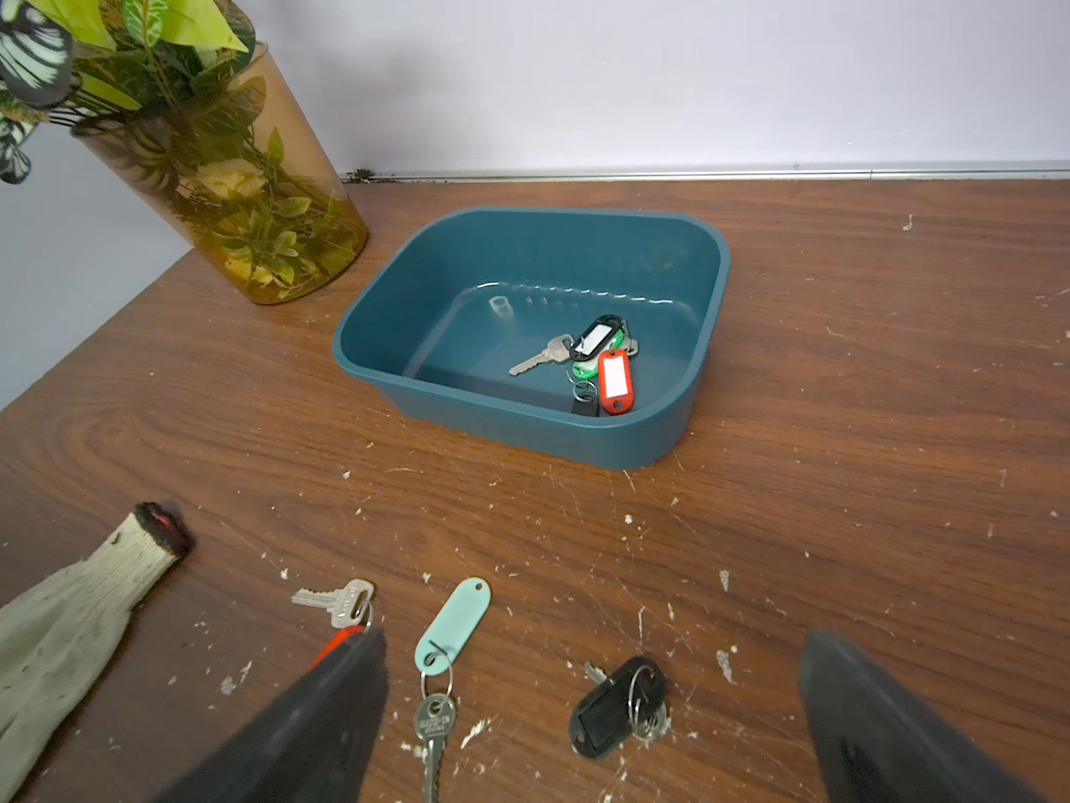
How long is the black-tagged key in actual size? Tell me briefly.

It's 50 millimeters long.

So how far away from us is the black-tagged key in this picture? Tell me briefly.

It's 206 millimeters away.

